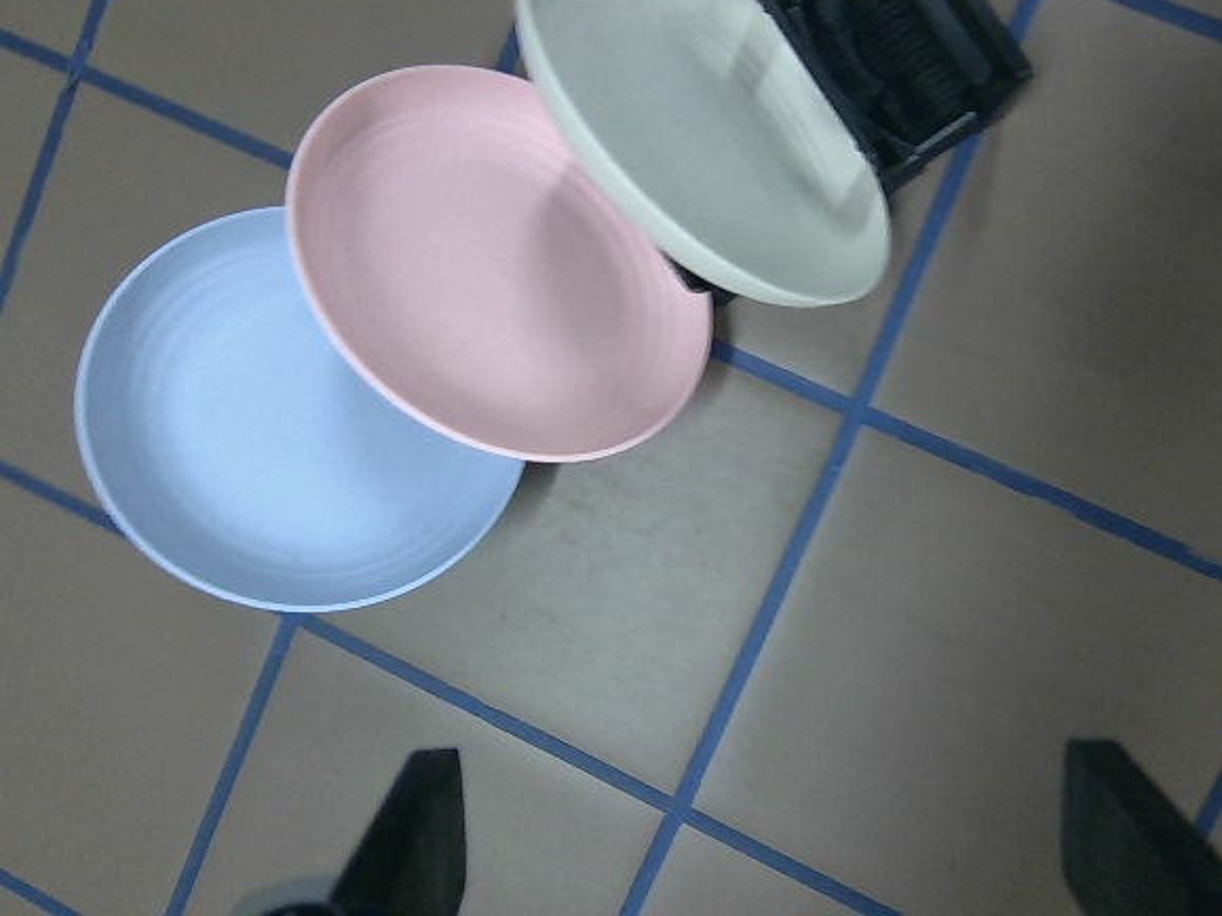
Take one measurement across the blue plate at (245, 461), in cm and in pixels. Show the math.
True span ≈ 19.3 cm
Edges: (121, 285), (408, 589)
Span in the image = √((408 - 121)² + (589 - 285)²) = 418 px
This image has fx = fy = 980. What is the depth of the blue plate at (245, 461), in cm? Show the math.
Depth = focal length × true span / span in the image = 980 × 19.3 / 418 = 45.2 cm
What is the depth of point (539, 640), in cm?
53.7
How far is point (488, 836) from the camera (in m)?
0.55
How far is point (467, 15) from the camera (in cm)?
52.3
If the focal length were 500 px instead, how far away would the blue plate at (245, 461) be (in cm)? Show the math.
Depth = focal length × true span / span in the image = 500 × 19.3 / 418 = 23.1 cm
